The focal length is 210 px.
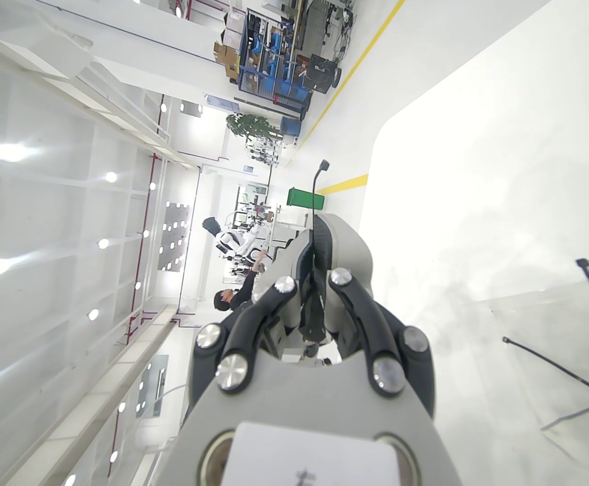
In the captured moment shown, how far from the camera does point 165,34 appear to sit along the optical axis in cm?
402.2

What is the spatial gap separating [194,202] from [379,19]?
6.506m

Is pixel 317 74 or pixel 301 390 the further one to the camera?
pixel 317 74

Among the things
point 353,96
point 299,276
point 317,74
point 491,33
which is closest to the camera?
point 299,276

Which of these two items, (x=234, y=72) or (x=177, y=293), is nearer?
(x=234, y=72)

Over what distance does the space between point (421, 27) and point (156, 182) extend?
7366 millimetres

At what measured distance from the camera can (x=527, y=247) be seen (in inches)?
7.02

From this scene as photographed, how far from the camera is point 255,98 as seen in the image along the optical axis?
4593 millimetres

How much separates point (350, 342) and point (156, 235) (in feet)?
24.962

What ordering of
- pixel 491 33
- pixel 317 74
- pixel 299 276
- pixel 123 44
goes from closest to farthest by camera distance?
1. pixel 299 276
2. pixel 491 33
3. pixel 317 74
4. pixel 123 44

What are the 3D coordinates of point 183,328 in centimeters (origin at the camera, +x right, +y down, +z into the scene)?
(-373.7, 294.0, 592.7)

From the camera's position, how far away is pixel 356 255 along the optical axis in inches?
3.93

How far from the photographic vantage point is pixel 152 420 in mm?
4974

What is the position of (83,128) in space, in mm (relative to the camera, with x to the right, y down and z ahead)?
(-4677, -2027, 4180)

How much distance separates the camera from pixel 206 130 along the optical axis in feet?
21.165

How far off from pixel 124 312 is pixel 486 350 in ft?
25.530

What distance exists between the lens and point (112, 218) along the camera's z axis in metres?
4.929

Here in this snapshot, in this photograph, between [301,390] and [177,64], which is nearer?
[301,390]

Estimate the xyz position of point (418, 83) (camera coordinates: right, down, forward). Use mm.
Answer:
(715, -964, 1373)

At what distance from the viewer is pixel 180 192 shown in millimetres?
6551

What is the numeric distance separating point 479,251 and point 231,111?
594.9 centimetres

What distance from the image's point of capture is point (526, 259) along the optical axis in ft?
0.582

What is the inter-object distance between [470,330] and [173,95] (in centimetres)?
632.1
